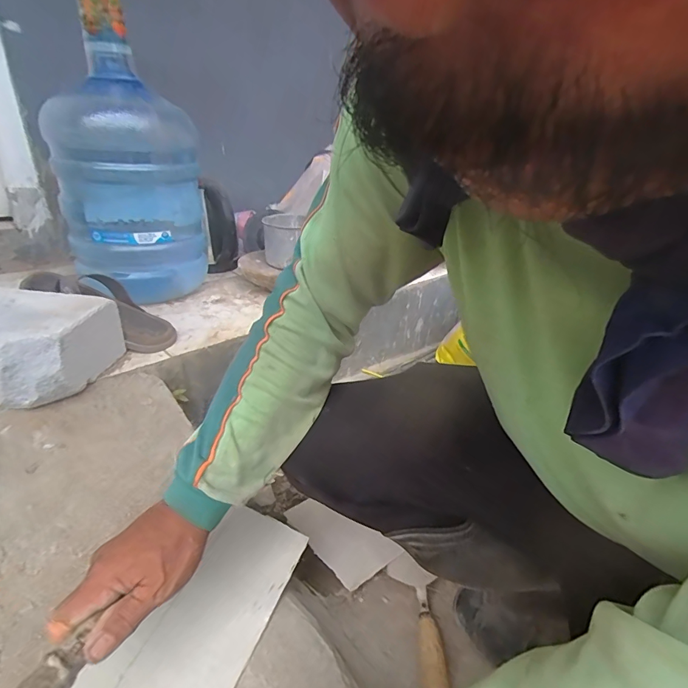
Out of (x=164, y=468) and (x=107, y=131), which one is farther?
(x=107, y=131)

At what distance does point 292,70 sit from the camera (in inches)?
51.35

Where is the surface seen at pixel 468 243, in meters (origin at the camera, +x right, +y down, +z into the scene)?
(0.078, -0.063, 0.255)

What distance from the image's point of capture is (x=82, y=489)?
0.49 m

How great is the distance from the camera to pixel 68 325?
54.6 cm

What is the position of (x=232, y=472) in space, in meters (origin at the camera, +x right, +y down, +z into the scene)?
(-0.105, 0.121, 0.385)

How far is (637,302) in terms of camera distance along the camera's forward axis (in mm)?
135

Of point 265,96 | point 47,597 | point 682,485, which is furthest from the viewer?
point 265,96

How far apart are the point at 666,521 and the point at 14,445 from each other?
2.087 feet

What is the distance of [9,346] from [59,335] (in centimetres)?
5.2

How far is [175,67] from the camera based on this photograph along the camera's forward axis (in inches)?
40.29

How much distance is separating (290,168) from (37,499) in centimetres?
121.0

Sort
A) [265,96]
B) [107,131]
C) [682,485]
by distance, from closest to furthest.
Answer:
1. [682,485]
2. [107,131]
3. [265,96]

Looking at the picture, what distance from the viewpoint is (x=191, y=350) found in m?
0.70

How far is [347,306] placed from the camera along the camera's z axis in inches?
15.81

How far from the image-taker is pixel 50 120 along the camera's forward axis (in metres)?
0.70

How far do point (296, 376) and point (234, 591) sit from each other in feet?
0.84

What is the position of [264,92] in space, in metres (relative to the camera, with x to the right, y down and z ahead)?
(-0.245, -0.776, 1.263)

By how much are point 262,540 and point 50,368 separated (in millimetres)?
346

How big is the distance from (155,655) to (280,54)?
4.845 ft

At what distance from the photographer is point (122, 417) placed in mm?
580

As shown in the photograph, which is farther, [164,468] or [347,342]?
[164,468]

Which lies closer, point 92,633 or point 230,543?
point 92,633
